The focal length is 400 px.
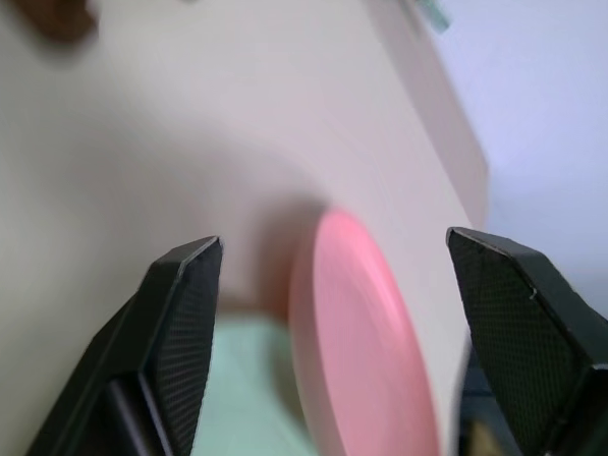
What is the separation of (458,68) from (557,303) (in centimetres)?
69.8

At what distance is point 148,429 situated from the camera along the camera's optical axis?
6.1cm

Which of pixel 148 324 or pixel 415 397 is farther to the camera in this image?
pixel 415 397

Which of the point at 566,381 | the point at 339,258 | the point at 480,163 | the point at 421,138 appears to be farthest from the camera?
the point at 480,163

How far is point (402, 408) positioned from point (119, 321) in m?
0.270

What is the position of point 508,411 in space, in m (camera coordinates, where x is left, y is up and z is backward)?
(-0.040, -0.036, -0.079)

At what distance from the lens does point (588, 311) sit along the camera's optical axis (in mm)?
65

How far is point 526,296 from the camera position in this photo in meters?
0.071

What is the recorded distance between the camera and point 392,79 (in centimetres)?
50.1

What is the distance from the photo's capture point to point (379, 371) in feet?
0.966

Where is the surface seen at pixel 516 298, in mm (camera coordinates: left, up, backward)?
(-39, -13, -74)

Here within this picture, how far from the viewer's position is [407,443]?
26.7 cm

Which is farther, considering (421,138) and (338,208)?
(421,138)

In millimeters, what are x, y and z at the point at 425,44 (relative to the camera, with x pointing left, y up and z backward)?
(-197, 299, -648)

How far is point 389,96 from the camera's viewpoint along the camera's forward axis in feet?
1.592

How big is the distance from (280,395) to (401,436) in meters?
0.114

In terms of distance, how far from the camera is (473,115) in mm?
723

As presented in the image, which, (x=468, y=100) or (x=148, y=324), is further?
(x=468, y=100)

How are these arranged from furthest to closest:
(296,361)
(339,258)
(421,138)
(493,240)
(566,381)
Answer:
1. (421,138)
2. (339,258)
3. (296,361)
4. (493,240)
5. (566,381)

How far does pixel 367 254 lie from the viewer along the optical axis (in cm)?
31.0

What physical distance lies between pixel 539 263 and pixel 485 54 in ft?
2.221

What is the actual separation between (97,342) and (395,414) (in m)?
0.264

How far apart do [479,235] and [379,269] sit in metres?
0.228
